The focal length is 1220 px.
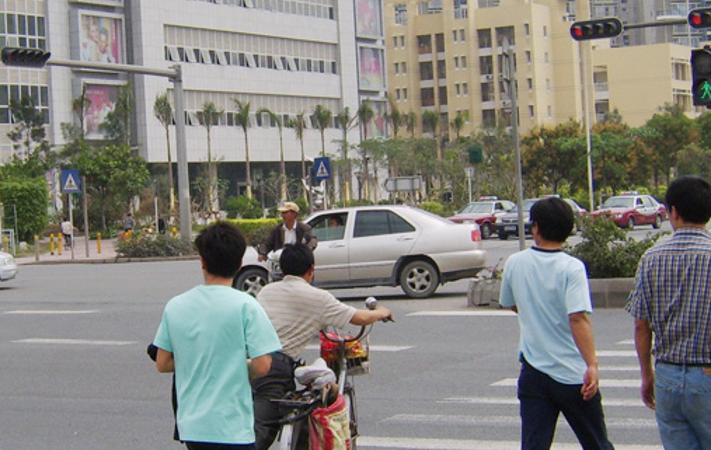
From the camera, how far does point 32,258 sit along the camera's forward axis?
147ft

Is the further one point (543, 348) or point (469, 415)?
point (469, 415)

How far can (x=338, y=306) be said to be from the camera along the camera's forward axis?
23.4 feet

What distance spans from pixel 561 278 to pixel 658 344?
0.73 metres

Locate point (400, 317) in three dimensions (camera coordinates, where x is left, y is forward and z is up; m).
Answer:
(-0.64, 17.68, -1.32)

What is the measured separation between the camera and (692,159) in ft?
262

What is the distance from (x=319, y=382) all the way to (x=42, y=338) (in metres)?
10.8

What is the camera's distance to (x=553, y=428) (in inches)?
244

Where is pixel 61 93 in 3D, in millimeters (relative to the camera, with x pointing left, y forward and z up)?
(17954, 73575, 8033)

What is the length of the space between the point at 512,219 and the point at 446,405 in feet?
113

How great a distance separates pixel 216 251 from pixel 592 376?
198cm

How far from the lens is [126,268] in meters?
34.4

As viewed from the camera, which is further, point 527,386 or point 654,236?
point 654,236

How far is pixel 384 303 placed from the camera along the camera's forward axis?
19686 millimetres

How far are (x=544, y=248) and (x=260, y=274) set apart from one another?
13.7 meters

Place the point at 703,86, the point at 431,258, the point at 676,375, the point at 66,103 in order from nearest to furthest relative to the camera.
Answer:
the point at 676,375, the point at 703,86, the point at 431,258, the point at 66,103

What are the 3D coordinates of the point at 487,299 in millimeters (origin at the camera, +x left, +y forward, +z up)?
(-1972, 18621, -1113)

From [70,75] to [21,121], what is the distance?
28.2 feet

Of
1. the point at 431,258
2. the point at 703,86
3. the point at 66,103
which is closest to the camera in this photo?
the point at 703,86

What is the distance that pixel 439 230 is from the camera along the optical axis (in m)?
20.3

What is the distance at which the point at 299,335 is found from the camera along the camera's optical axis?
7.14m

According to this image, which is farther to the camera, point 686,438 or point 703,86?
point 703,86

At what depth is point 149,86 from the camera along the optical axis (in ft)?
258
